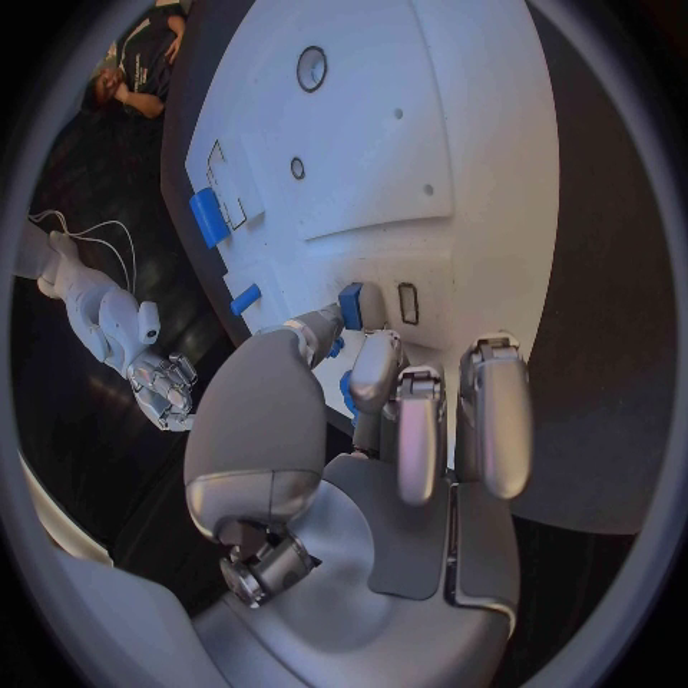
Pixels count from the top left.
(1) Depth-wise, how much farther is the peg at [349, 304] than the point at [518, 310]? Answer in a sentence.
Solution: The peg at [349, 304] is farther from the camera than the point at [518, 310] by 1.8 inches.
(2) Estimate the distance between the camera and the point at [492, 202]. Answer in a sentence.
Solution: The distance from the camera to the point at [492, 202] comes out to 2.6 inches.
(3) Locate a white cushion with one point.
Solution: I don't see any white cushion in this image.
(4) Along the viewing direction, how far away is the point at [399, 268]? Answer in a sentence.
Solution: From the lens, the point at [399, 268] is about 4.2 inches away.
